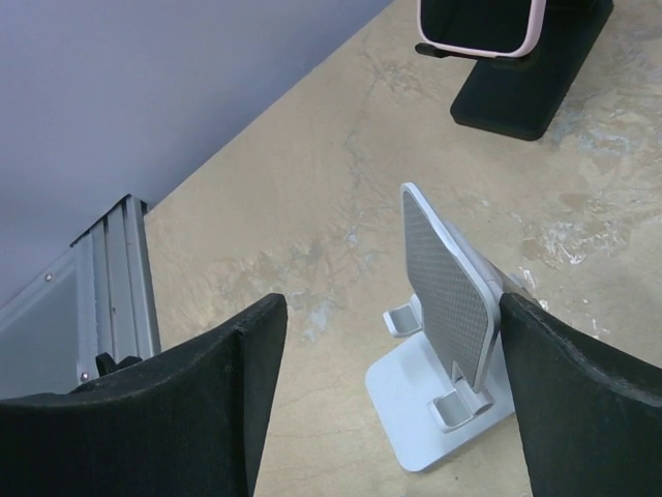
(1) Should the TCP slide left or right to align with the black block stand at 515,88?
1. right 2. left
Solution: 1
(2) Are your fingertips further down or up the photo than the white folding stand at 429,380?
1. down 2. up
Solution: 2
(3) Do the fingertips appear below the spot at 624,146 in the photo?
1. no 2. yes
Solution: 2
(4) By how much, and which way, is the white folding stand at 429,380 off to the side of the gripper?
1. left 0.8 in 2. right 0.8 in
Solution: 2
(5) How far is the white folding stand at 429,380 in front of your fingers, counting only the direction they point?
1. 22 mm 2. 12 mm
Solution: 1
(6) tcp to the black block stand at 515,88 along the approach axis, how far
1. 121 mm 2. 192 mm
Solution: 2
